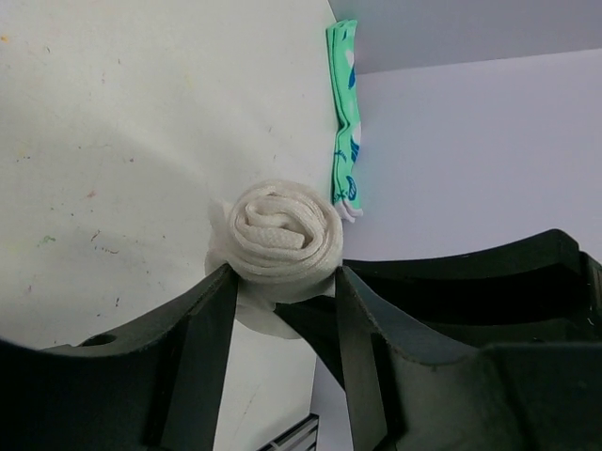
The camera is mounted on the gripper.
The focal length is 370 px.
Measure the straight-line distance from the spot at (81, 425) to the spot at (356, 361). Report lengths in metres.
0.063
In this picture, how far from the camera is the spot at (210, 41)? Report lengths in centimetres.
34.0
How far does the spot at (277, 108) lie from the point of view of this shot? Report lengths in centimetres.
47.3
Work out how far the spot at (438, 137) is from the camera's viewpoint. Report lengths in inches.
28.1
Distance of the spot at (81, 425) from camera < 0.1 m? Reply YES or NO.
YES
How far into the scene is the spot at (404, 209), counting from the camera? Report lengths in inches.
28.0
